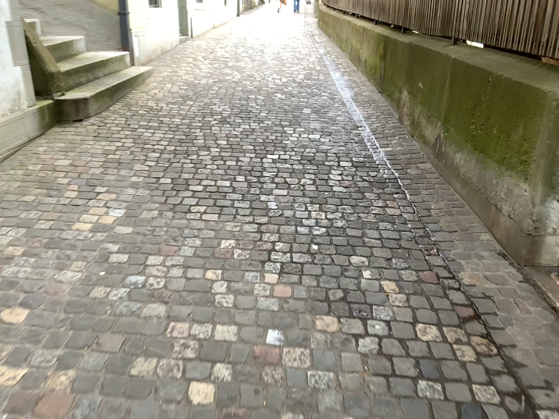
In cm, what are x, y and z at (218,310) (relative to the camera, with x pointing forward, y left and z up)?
(205, 25, -44)

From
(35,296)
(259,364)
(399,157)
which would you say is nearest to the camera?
(259,364)

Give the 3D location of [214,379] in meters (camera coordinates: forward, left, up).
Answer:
(1.70, 0.22, -0.62)

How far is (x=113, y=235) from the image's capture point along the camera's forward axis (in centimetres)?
258

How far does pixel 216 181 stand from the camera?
3348 millimetres

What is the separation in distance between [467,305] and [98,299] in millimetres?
1688

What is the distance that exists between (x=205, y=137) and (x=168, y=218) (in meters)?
1.56

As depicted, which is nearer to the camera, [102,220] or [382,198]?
[102,220]

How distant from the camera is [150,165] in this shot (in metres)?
3.53

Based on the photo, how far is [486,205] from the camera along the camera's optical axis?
281 centimetres

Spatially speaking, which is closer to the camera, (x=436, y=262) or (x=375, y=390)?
(x=375, y=390)

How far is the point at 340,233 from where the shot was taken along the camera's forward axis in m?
2.75

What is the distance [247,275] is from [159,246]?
536 mm

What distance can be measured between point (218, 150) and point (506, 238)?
2.30 metres

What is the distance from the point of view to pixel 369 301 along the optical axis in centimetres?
217

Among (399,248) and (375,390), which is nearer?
(375,390)

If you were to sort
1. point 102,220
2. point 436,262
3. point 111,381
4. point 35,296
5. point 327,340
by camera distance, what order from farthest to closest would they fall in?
point 102,220, point 436,262, point 35,296, point 327,340, point 111,381

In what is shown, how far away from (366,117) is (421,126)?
0.95 meters

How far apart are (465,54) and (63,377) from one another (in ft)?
10.2

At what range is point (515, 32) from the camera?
283 cm

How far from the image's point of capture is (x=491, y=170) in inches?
109

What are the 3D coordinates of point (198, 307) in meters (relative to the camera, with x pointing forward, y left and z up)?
(2.06, 0.34, -0.43)

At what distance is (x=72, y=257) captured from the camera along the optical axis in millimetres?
2359
